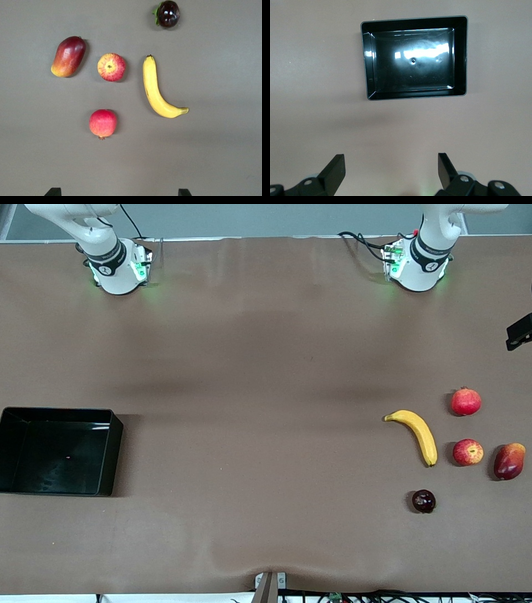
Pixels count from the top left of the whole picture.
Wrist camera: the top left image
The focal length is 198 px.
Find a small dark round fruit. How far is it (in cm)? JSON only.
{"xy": [168, 14], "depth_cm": 47.6}
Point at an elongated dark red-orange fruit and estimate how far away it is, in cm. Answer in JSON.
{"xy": [68, 56], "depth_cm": 50.8}
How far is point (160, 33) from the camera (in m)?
0.534
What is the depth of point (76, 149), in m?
0.629
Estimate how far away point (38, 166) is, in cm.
65.1
